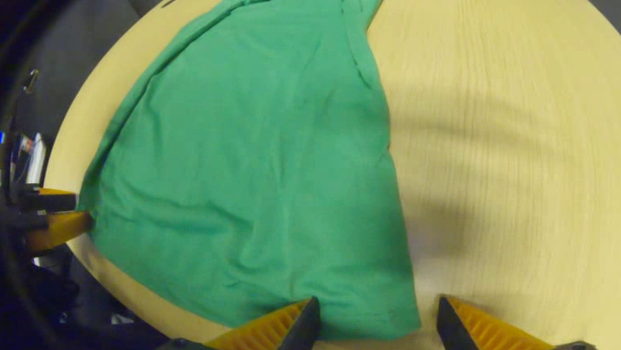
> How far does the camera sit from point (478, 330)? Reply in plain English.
Point (478, 330) is at a depth of 7.6cm.
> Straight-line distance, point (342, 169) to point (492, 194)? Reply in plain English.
Point (342, 169) and point (492, 194) are 9.1cm apart.
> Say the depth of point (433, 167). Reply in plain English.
In this image, the depth of point (433, 167) is roughly 13.8cm.
